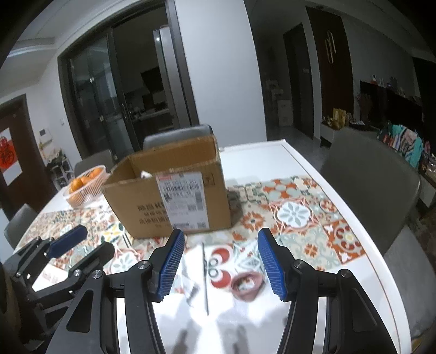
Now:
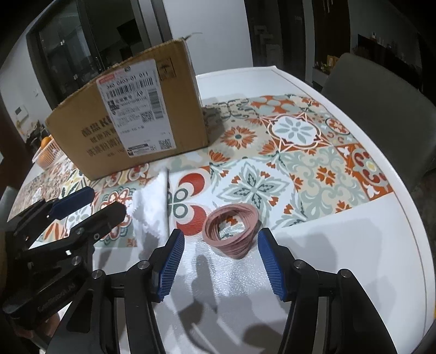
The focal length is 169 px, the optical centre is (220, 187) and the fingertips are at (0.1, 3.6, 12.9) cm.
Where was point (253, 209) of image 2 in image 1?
[260, 274]
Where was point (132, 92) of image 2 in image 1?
[183, 191]
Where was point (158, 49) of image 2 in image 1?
[204, 167]
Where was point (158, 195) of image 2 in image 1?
[197, 261]
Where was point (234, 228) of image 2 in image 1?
[248, 284]
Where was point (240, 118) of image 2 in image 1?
[255, 204]
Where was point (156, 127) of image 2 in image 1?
[197, 214]
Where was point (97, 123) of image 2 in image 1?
[152, 205]
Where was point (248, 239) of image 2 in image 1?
[256, 291]
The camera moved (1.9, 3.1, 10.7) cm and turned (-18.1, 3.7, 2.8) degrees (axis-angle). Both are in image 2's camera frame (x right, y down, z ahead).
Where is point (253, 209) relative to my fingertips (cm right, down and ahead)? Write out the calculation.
Match in image 1: (260, 274)
Lens distortion: too large to triangulate
Depth: about 14.2 cm
Right of the camera = (x - centre x) * depth / focal length = (253 - 220) * 14.2 / 169 = 2.8 cm
Down from the camera = (y - centre y) * depth / focal length = (209 - 187) * 14.2 / 169 = 1.8 cm
Offset = (right, down, depth) - fingertips = (2.8, 1.8, 14.2) - (0.1, 3.6, 12.9) = (2.7, -1.8, 1.3) cm
Would the fingertips close on that exact spot? no
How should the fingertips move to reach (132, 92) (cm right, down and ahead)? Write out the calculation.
Match in image 1: (183, 191)
Lens distortion: too large to triangulate
Depth: about 14.5 cm
Right of the camera: about -9.7 cm
Down from the camera: about -10.5 cm
Offset = (right, down, depth) - fingertips = (-9.7, -10.5, 14.5) - (0.1, 3.6, 12.9) = (-9.8, -14.1, 1.6) cm
Would the fingertips close on that exact spot? no
